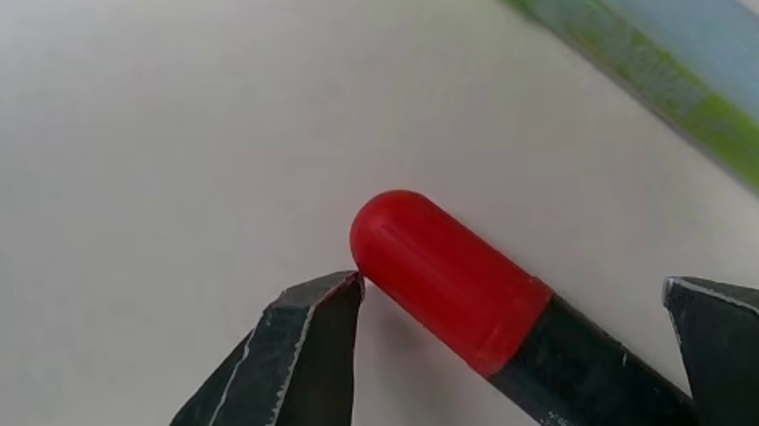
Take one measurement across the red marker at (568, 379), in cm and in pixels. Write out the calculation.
Actual size ≈ 1.7 cm
Edge pixels: (537, 419), (605, 334)
Size in pixels = √((605 − 537)² + (419 − 334)²) = 109 px
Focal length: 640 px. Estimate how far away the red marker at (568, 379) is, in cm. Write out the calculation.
Depth = focal length × actual size / size in pixels = 640 × 1.7 / 109 = 10.0 cm
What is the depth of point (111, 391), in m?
0.10
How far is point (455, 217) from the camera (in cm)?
11.9
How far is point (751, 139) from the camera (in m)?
0.12
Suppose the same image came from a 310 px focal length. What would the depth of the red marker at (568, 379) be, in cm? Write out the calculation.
Depth = focal length × actual size / size in pixels = 310 × 1.7 / 109 = 4.8 cm
